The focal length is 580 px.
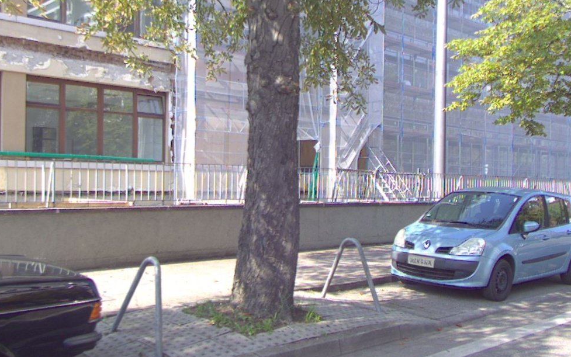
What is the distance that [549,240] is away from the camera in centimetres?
941

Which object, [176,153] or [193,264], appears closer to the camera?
[193,264]

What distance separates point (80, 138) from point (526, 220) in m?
20.5

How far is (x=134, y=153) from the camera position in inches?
781

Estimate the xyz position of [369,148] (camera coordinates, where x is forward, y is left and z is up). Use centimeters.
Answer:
(2568, -355, 126)

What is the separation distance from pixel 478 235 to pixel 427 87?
2148cm

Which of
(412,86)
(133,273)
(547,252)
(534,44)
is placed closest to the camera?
(133,273)

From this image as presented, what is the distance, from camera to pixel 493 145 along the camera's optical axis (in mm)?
33358

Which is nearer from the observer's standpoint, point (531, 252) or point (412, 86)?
point (531, 252)

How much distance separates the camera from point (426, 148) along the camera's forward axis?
28897 mm

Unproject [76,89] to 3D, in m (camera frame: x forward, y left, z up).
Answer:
(19.14, 7.11, 2.91)

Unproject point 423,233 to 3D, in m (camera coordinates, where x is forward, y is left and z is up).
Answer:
(9.18, -2.10, -0.81)

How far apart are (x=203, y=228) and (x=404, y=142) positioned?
18631 mm

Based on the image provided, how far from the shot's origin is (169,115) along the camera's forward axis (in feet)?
67.7

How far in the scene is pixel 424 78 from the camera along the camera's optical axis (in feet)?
94.2

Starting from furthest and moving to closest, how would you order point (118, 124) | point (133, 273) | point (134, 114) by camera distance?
1. point (118, 124)
2. point (134, 114)
3. point (133, 273)

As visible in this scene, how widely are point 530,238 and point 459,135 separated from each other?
22830 mm

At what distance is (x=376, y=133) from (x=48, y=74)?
14.0 metres

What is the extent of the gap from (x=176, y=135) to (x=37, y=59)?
17.1ft

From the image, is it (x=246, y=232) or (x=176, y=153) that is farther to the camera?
(x=176, y=153)

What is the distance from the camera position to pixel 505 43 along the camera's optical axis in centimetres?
1456

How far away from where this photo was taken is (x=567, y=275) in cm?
1026

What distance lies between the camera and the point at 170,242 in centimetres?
1008
